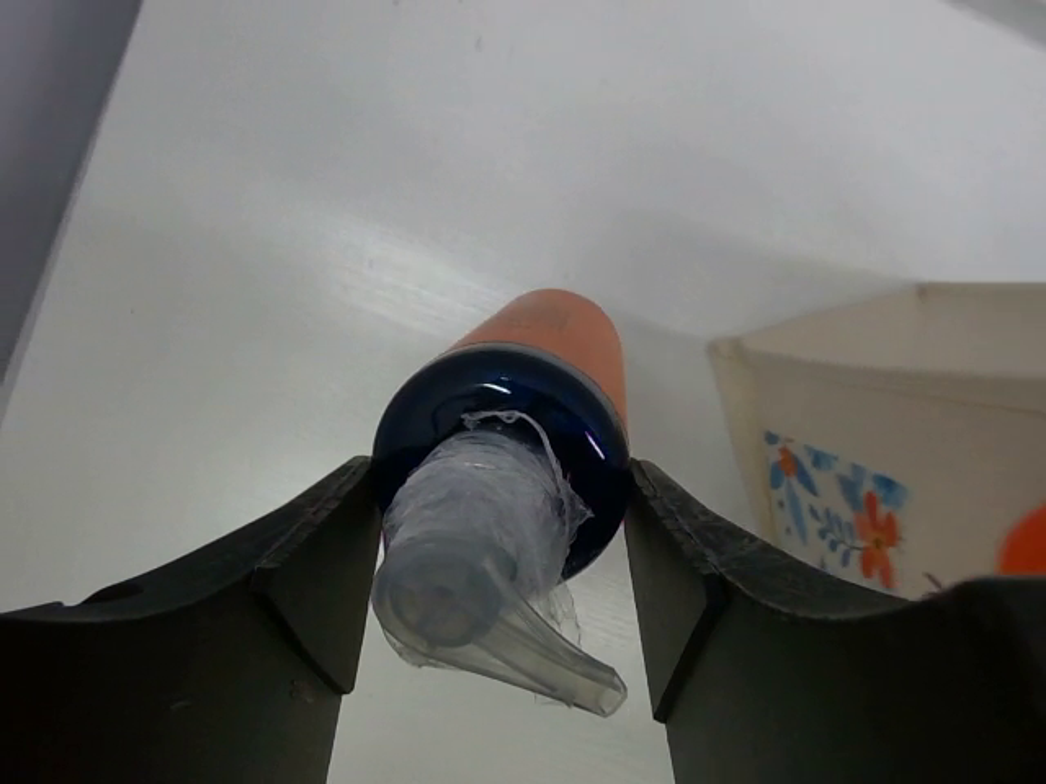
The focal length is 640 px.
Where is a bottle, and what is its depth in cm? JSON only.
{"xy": [502, 482], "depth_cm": 10.9}
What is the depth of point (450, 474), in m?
0.11
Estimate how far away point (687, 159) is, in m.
0.39
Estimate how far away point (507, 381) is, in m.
0.13
